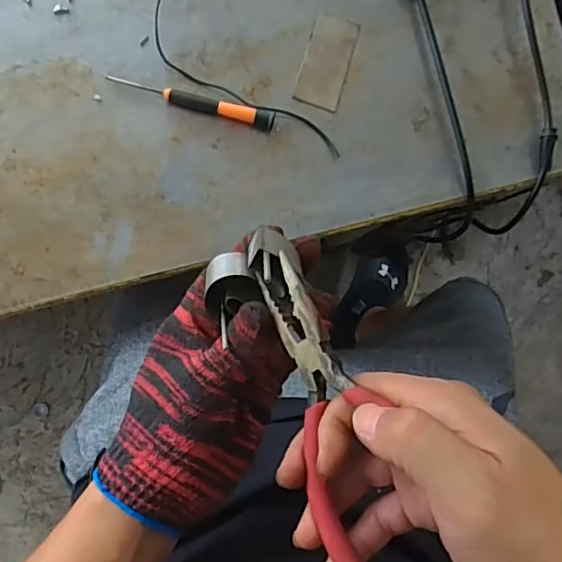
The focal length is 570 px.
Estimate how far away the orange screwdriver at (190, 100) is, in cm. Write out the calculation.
Edge pixels: (107, 79), (274, 121)
True size across the view ~ 14.5 cm
Size in pixels = sqrt((274 - 107)**2 + (121 - 79)**2) = 172 px
Depth = focal length * true size / size in pixels = 570 * 14.5 / 172 = 48.1 cm
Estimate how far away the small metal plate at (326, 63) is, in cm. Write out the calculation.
Edge pixels: (339, 18), (313, 106)
True size across the view ~ 8.0 cm
Size in pixels = sqrt((339 - 313)**2 + (106 - 18)**2) = 92 px
Depth = focal length * true size / size in pixels = 570 * 8.0 / 92 = 49.6 cm
